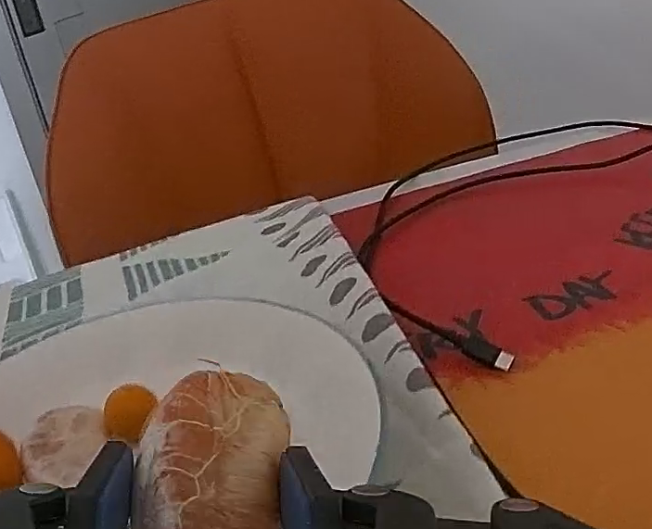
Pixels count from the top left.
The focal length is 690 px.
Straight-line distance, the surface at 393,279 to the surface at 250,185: 15.2 inches.
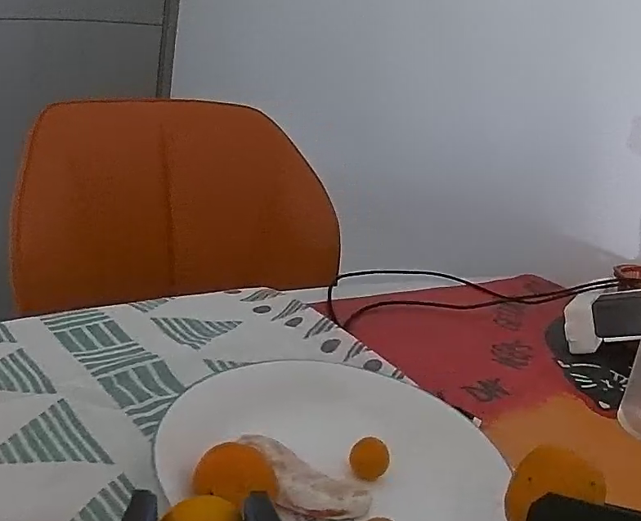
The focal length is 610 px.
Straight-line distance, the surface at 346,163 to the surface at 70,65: 33.4 inches.
